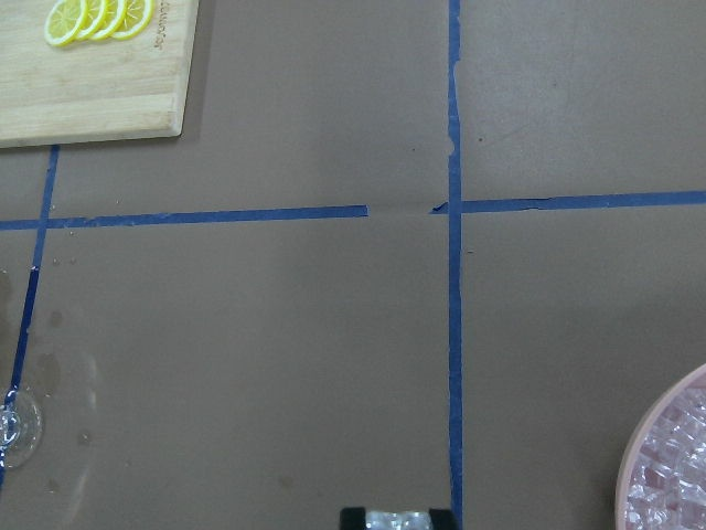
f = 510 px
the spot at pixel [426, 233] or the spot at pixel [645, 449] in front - The spot at pixel [645, 449]
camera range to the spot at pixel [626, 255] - 37.8 cm
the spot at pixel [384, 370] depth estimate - 39.9 cm
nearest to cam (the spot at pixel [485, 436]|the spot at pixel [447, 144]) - The spot at pixel [485, 436]
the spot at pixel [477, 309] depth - 39.4 cm
